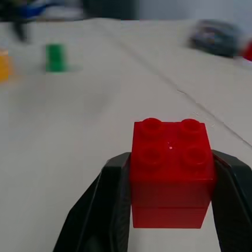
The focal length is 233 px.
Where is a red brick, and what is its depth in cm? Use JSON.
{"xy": [172, 171], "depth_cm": 8.1}
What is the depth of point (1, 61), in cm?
34.1
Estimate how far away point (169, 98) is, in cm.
37.6
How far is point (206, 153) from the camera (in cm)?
8.3
